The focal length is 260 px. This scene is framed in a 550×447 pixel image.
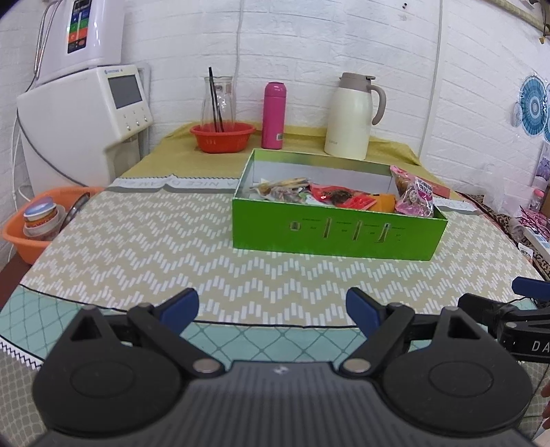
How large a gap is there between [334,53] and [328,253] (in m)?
0.673

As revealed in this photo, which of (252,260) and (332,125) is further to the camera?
(332,125)

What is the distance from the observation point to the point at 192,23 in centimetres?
56.7

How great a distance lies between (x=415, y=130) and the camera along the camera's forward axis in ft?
2.583

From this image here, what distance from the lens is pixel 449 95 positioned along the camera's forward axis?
70.3 cm

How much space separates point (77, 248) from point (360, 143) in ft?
2.365

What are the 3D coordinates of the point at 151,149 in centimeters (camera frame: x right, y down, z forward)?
(-46.4, -27.7, 78.1)

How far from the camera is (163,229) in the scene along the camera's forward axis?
0.332 m

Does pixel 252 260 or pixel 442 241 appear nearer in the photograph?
pixel 252 260

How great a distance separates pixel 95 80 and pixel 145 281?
56.9 cm

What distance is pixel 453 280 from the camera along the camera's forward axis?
0.961 ft

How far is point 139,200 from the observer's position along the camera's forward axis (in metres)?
0.402

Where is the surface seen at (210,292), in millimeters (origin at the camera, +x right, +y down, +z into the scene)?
(-75, 66, 252)

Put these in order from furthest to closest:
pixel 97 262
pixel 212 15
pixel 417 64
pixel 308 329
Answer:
pixel 417 64, pixel 212 15, pixel 97 262, pixel 308 329

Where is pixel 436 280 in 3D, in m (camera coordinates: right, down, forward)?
(0.205, 0.070, 0.294)

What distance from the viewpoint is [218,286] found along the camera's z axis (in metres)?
0.260

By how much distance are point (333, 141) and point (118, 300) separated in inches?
26.58

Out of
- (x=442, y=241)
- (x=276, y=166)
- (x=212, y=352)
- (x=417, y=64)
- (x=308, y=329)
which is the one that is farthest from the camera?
(x=417, y=64)

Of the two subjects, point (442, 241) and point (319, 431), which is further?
point (442, 241)

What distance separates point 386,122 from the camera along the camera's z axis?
2.547 feet

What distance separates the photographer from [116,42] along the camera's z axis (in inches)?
18.68

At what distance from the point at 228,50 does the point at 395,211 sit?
69.2 centimetres

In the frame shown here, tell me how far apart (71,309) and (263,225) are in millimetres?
246
